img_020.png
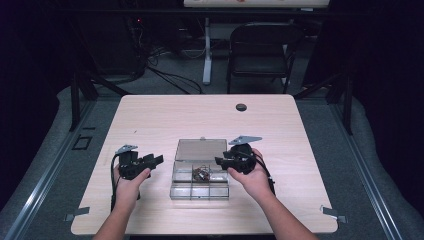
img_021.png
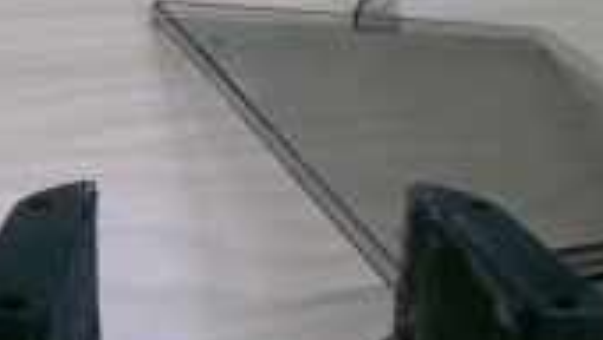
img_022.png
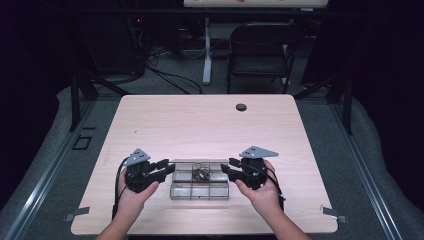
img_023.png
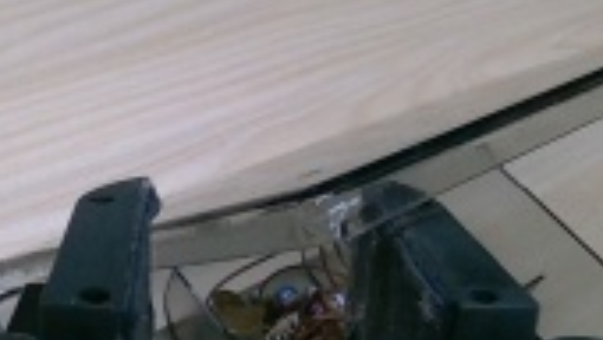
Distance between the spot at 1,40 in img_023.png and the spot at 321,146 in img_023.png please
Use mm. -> 137 millimetres
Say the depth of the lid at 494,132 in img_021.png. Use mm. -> The lid at 494,132 in img_021.png sits about 284 millimetres away.
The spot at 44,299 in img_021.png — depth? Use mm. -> Roughly 77 millimetres from the viewpoint.
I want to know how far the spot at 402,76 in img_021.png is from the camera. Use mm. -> 278 millimetres from the camera.
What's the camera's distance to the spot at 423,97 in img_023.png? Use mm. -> It's 377 millimetres away.
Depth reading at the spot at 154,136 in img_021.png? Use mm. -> The camera is 202 millimetres from the spot at 154,136 in img_021.png.
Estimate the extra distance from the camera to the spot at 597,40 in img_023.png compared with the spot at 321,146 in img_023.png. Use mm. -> 151 millimetres more distance.
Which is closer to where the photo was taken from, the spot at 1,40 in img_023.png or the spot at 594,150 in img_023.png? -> Going with the spot at 1,40 in img_023.png.
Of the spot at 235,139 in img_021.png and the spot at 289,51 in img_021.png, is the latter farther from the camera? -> yes
